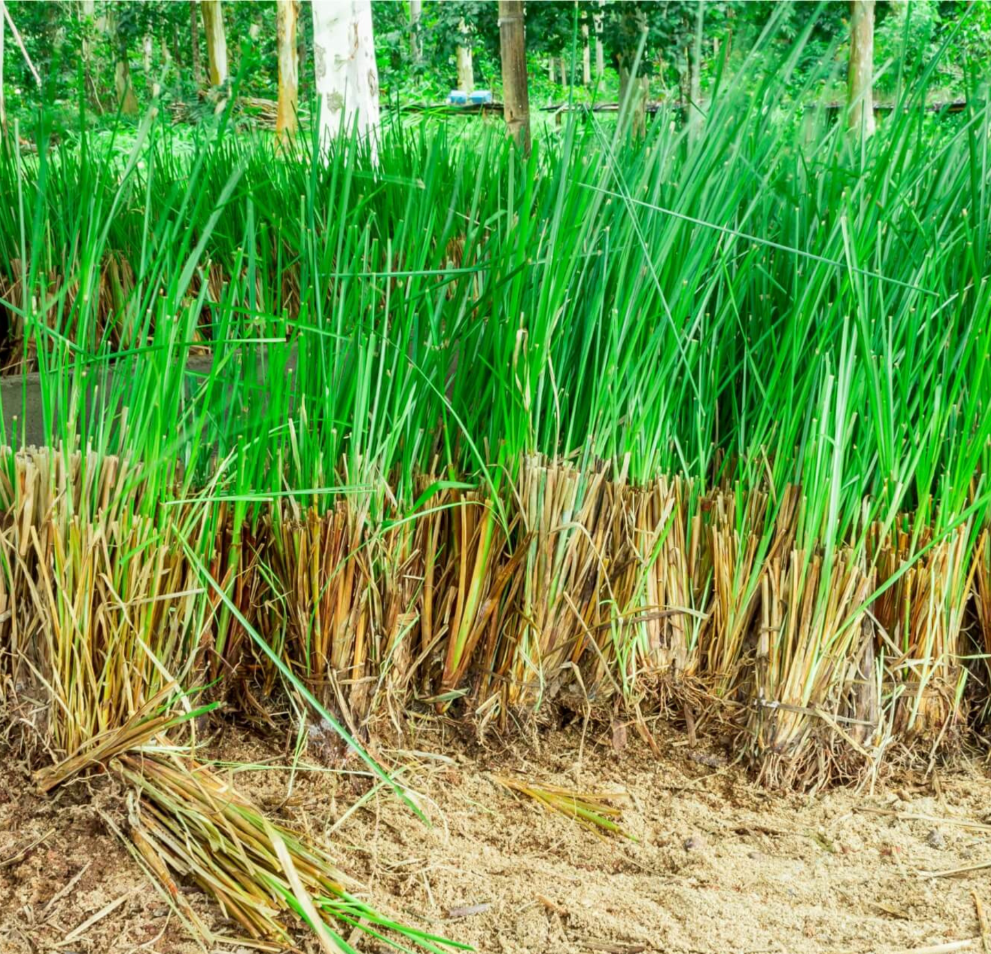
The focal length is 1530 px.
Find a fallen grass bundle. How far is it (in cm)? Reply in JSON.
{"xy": [574, 804], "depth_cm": 127.6}
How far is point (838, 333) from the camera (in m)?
1.288
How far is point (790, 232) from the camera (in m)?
1.303
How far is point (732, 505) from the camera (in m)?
1.288
